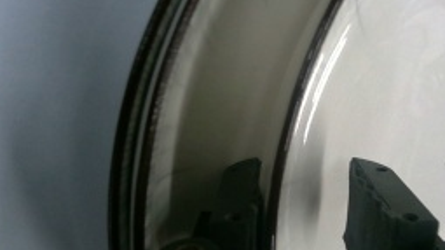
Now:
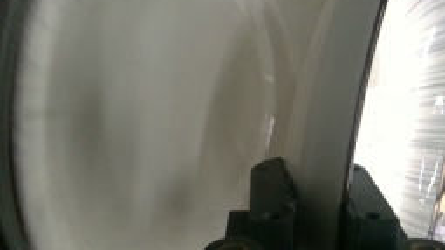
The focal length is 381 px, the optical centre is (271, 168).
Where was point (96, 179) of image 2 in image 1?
hidden
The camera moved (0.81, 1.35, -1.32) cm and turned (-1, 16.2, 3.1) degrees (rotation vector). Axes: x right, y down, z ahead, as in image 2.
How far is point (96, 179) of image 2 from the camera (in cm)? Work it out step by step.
Match in image 1: hidden, so can't triangulate
Estimated depth ≈ 9.6 cm
